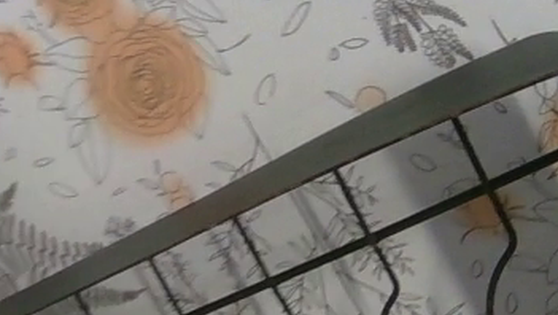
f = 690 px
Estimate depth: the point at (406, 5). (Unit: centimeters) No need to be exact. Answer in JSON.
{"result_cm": 22}
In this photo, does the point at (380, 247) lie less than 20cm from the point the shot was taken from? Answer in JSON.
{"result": false}
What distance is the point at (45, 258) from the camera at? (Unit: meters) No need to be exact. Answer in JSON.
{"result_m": 0.27}
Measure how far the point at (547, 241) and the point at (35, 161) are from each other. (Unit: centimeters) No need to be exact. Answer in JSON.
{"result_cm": 18}
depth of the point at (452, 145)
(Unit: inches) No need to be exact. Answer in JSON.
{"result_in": 9}
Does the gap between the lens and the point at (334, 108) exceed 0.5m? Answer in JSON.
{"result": false}
